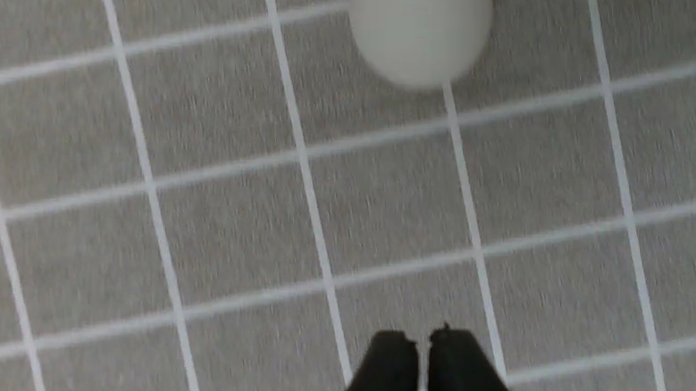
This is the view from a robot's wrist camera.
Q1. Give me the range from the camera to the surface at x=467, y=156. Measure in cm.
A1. 24.2

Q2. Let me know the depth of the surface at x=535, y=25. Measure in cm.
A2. 23.8

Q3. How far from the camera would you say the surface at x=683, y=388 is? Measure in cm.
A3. 24.2

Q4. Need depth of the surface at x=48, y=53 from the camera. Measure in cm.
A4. 25.0

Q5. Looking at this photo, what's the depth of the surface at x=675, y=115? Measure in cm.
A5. 23.7

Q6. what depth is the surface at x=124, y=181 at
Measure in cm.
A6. 25.1

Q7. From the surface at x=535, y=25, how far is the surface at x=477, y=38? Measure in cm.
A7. 1.8

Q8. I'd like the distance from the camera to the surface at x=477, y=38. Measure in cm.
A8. 23.9

